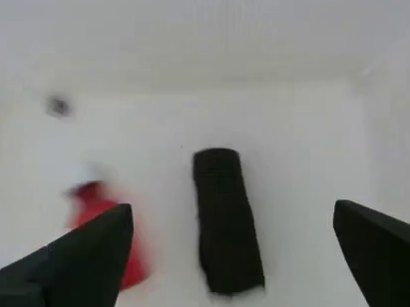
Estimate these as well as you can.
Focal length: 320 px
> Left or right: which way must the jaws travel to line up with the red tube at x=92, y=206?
left
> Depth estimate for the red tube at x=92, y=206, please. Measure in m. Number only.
0.280
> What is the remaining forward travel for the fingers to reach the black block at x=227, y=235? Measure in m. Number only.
0.101
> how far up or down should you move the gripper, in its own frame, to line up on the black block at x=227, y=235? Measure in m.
0.077 down
